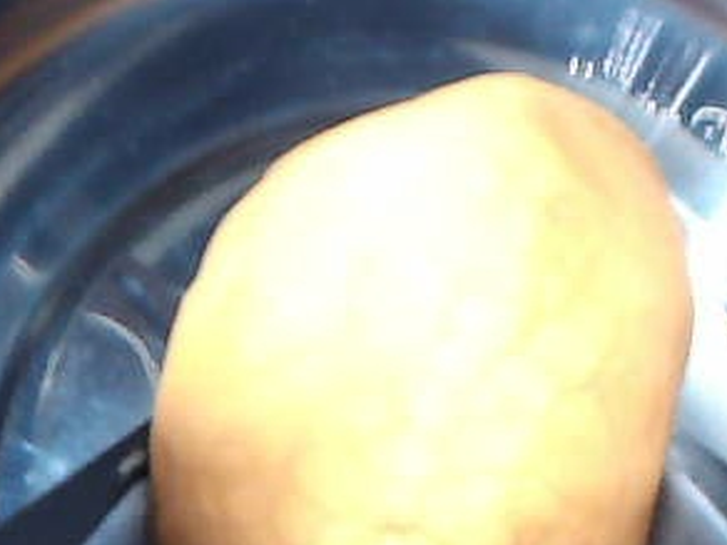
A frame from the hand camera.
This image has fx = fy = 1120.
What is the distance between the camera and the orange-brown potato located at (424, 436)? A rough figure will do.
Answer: Approx. 0.09 m.
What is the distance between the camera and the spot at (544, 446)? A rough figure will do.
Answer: Approx. 0.10 m.
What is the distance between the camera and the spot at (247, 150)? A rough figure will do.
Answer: Approx. 0.18 m.
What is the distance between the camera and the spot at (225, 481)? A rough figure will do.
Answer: Approx. 0.10 m.
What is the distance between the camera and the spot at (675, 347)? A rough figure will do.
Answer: Approx. 0.11 m.
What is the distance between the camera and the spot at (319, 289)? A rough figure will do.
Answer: Approx. 0.10 m.
